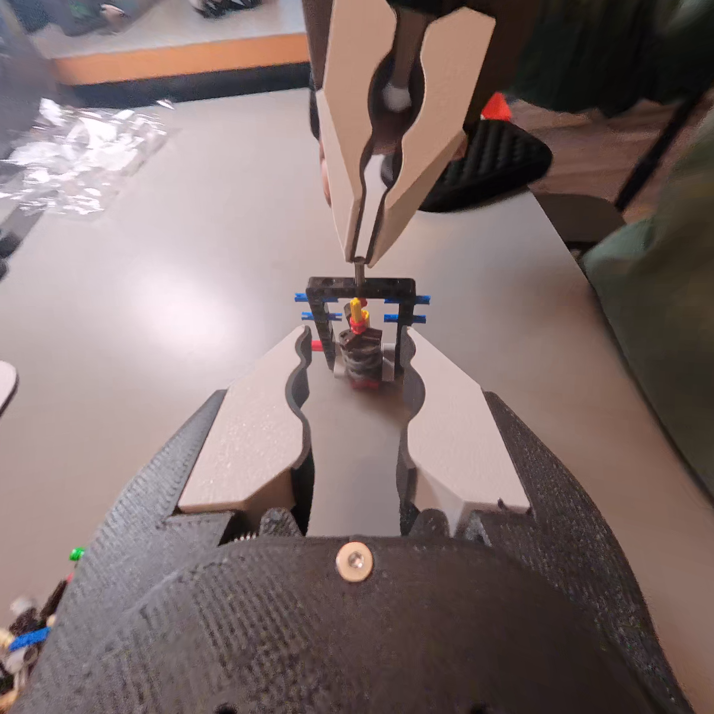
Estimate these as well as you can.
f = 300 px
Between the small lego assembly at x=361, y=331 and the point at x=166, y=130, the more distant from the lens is the point at x=166, y=130.
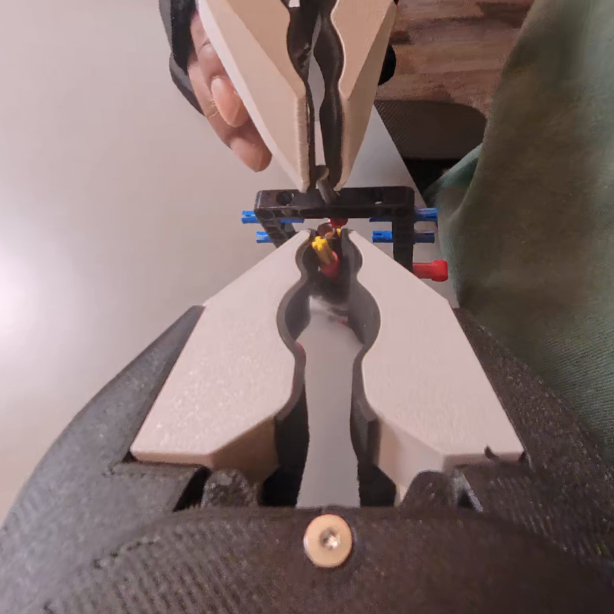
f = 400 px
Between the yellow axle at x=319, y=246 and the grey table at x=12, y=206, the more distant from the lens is the grey table.
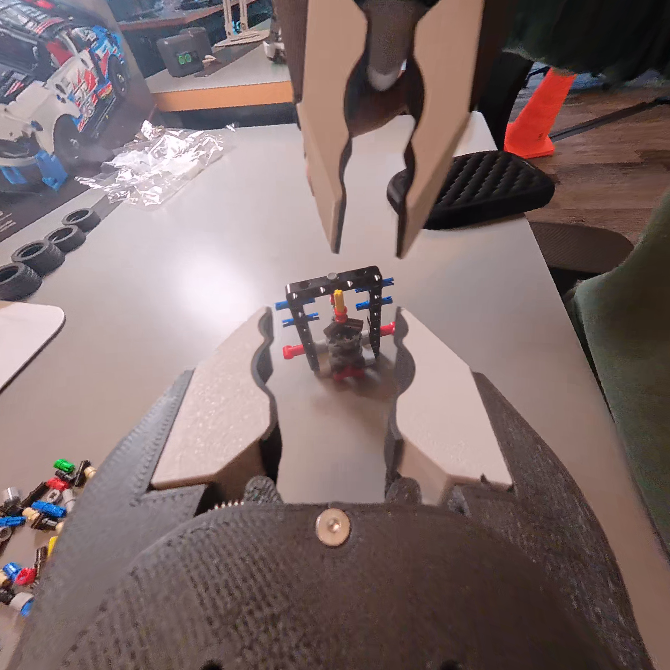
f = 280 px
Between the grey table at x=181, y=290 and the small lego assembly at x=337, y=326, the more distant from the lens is the grey table.
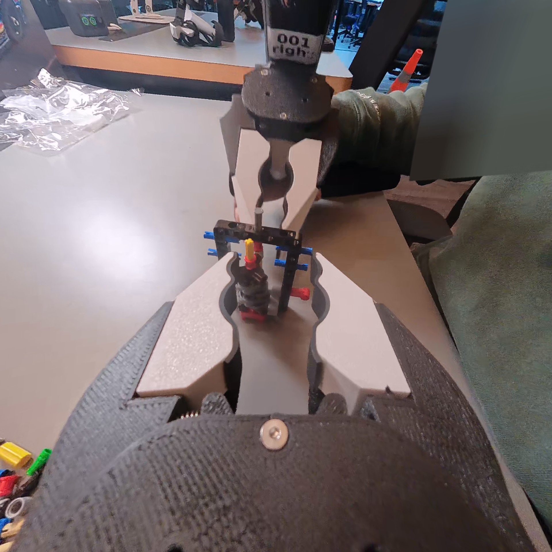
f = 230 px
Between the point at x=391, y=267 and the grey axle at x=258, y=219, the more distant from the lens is the point at x=391, y=267.
